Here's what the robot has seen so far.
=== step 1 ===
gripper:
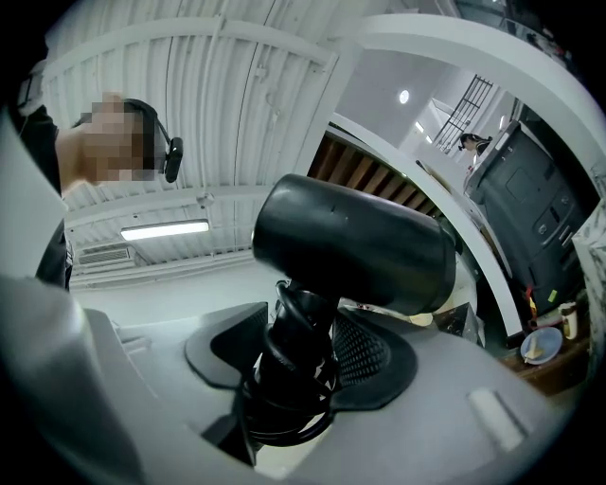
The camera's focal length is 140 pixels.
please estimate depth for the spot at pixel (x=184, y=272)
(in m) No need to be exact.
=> 2.2
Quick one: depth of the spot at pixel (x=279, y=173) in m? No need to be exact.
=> 1.9
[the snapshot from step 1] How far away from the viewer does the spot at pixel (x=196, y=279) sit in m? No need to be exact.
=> 2.3
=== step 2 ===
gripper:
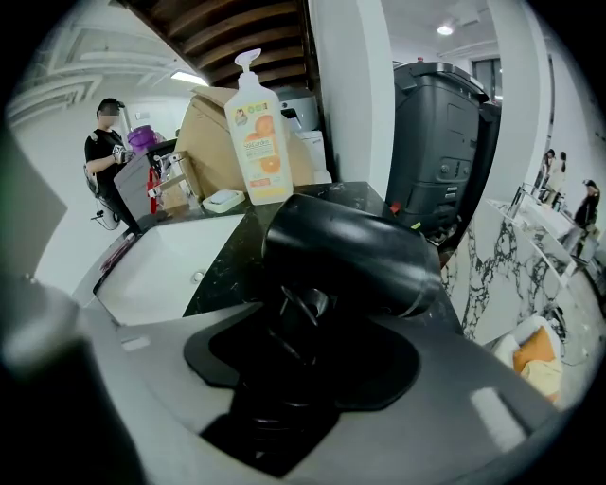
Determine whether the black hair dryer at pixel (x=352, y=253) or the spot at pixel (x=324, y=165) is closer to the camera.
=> black hair dryer at pixel (x=352, y=253)
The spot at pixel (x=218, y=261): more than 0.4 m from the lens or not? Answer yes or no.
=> no
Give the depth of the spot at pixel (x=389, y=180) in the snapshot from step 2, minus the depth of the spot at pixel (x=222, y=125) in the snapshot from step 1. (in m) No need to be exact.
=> -0.4
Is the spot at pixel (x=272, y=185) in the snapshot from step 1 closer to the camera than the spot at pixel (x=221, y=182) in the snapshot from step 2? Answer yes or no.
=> no
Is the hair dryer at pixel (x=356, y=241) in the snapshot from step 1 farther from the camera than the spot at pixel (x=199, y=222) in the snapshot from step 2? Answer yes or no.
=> no
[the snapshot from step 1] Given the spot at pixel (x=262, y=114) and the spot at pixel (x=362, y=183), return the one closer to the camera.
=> spot at pixel (x=262, y=114)
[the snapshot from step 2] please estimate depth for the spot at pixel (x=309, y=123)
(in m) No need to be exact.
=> 1.0
